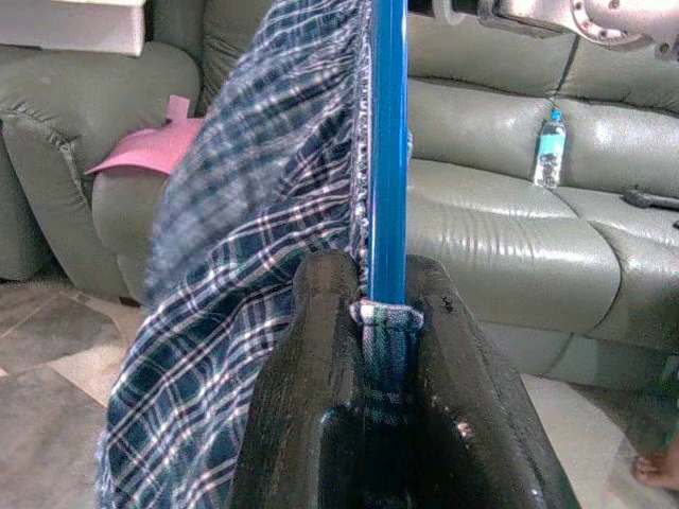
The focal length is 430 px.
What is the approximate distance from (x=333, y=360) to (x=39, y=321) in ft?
3.986

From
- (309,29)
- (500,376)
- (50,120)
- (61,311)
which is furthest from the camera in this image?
(61,311)

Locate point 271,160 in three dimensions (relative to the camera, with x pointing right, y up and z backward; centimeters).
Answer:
(-2.7, 3.6, -16.3)

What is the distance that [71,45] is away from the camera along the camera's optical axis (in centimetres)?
97.0

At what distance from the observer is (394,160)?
0.073 meters

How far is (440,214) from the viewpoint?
36.78 inches

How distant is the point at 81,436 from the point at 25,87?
0.683 metres

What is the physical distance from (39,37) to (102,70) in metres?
0.170

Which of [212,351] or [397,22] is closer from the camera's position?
[397,22]

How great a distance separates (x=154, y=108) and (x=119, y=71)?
10.3 cm

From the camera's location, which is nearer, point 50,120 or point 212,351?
point 212,351

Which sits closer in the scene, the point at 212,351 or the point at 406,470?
the point at 406,470

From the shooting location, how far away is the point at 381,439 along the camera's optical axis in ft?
0.224

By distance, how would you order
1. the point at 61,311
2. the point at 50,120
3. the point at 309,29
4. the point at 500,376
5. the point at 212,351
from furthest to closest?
the point at 61,311 > the point at 50,120 > the point at 309,29 > the point at 212,351 > the point at 500,376

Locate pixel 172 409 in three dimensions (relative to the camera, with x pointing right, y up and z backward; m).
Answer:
(-0.055, -0.051, -0.140)

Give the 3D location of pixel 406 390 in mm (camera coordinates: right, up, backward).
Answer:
(11, -22, -69)

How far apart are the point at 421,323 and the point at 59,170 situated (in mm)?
986

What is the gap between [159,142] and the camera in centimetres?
91.5

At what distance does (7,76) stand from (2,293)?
55.8 centimetres

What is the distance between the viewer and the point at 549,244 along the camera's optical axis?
2.905ft

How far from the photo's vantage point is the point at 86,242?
947 millimetres

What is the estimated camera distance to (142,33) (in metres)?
1.039

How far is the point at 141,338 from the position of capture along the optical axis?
15.3 centimetres
